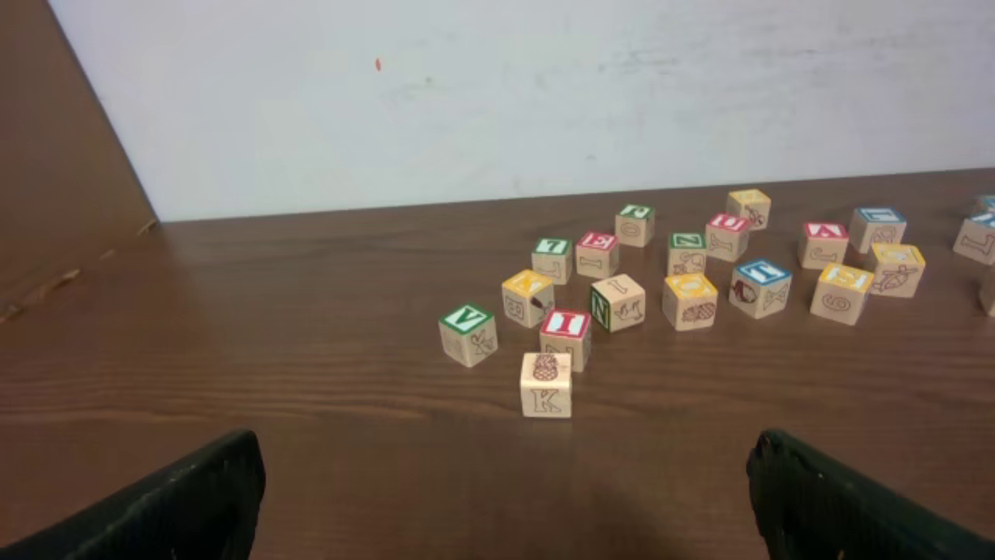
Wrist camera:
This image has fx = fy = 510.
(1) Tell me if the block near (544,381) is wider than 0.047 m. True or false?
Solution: False.
